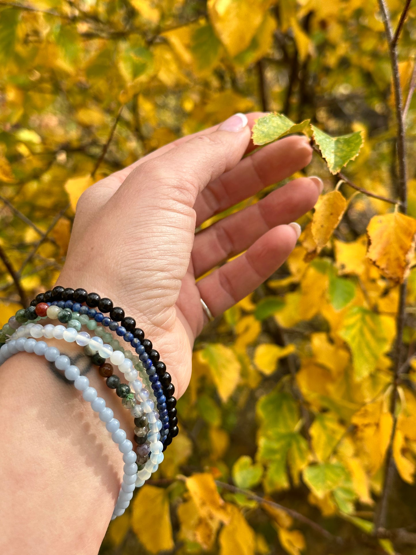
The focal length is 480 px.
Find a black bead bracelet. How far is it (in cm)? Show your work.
Pixel: (130, 337)
Opposite edges: (59, 285), (178, 432)
Size in the image = √((178 − 59)² + (432 − 285)²) = 189 px
True size ≈ 6.2 cm
Distance = focal length × true size ÷ size in the image = 480 × 6.2 ÷ 189 = 15.7 cm
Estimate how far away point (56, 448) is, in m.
0.14
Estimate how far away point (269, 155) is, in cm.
21.5
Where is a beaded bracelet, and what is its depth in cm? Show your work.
Pixel: (122, 367)
Opposite edges: (32, 323), (162, 459)
Size in the image = √((162 − 32)² + (459 − 323)²) = 188 px
True size ≈ 6.1 cm
Distance = focal length × true size ÷ size in the image = 480 × 6.1 ÷ 188 = 15.6 cm
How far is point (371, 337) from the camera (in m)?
0.20
